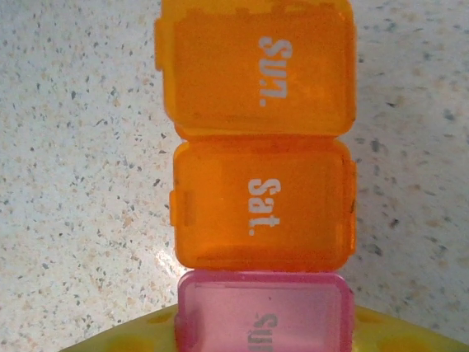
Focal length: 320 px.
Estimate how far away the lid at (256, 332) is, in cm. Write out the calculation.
Actual span ≈ 3.9 cm
Edge pixels: (175, 331), (351, 334)
Span in pixels = √((351 - 175)² + (334 - 331)²) = 176 px
Depth = focal length · actual span / span in pixels = 320 · 3.9 / 176 = 7.1 cm
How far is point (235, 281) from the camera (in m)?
0.071
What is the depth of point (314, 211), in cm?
6.9
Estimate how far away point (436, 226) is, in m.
0.112
